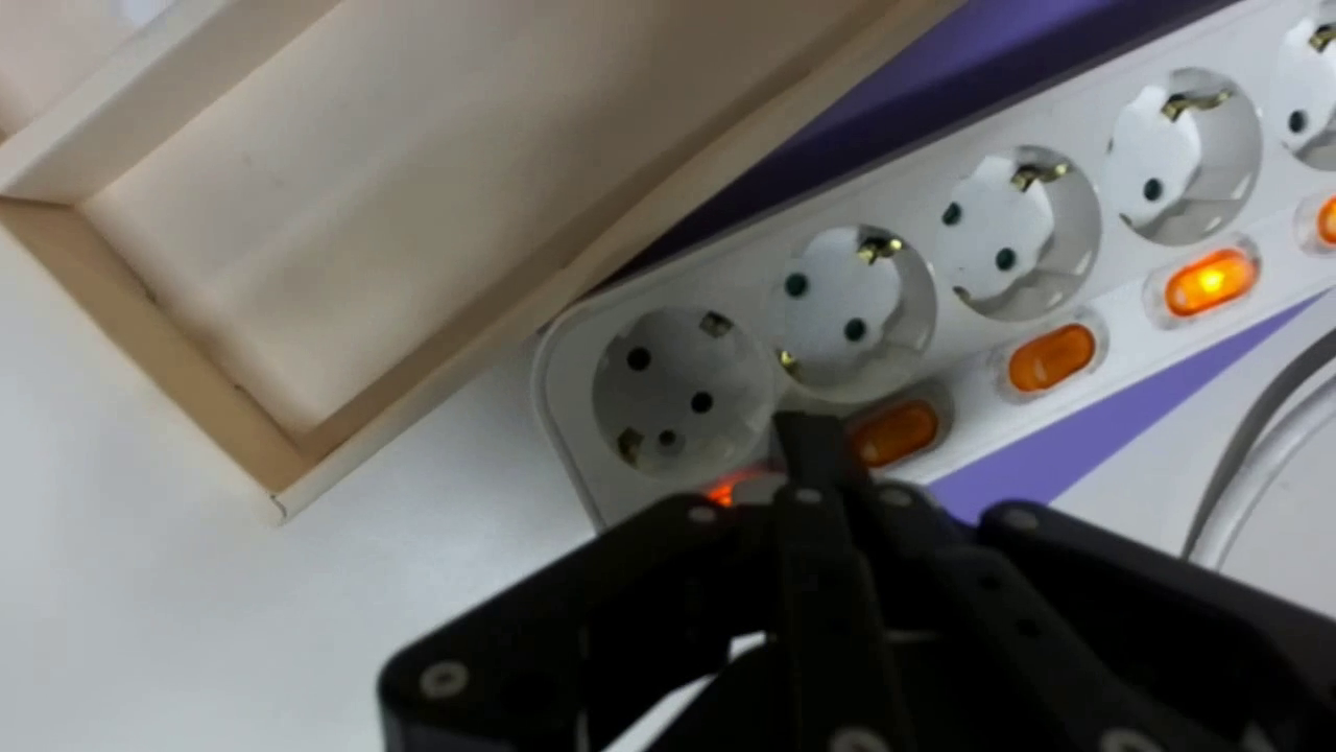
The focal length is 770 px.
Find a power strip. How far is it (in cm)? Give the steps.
Position in the image: (856, 309)
Edge pixels: (912, 152), (1037, 429)
Size in pixels = sqrt((1037 - 912)^2 + (429 - 152)^2) = 304 px
Real size: about 7.3 cm
Distance = focal length * real size / size in pixels = 770 * 7.3 / 304 = 18.5 cm
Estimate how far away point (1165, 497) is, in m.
0.235
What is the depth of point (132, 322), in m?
0.171
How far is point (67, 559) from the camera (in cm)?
19.1
